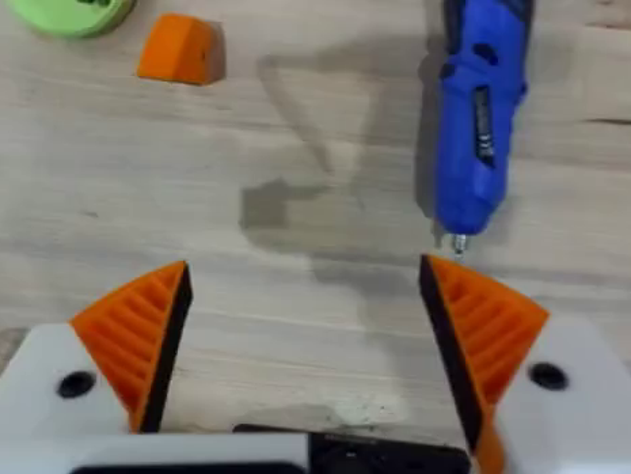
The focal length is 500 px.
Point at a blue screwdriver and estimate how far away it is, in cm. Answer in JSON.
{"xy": [483, 79], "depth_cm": 30.1}
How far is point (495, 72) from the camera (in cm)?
30.0
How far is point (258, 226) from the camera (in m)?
0.37
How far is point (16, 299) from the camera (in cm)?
39.8
